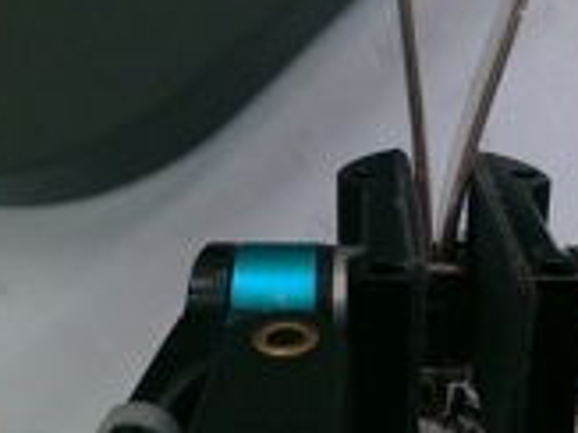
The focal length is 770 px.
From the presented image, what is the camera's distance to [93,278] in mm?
196

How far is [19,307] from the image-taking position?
0.647ft

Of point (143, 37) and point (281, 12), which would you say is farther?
point (143, 37)

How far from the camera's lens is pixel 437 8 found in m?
0.20

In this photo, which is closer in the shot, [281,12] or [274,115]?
[281,12]

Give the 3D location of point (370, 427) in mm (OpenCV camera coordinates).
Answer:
(9, 23, 83)

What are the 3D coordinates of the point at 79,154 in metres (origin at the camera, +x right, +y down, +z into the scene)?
(-0.046, -0.014, 0.175)

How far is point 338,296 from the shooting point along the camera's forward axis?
0.264 feet

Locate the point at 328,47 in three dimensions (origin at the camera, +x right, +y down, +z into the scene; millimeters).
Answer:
(11, -45, 204)

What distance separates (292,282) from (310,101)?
124 millimetres

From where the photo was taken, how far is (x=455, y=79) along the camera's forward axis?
0.20 meters

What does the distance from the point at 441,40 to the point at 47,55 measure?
106mm

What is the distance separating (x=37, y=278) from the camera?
198 millimetres

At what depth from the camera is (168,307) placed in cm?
19.2

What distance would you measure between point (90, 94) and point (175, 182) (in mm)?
34

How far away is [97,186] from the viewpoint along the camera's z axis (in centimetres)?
19.5

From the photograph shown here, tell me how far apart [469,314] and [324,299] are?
19 millimetres

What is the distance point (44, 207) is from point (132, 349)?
44mm

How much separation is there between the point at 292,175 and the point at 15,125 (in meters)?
0.07

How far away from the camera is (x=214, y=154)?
0.657 ft
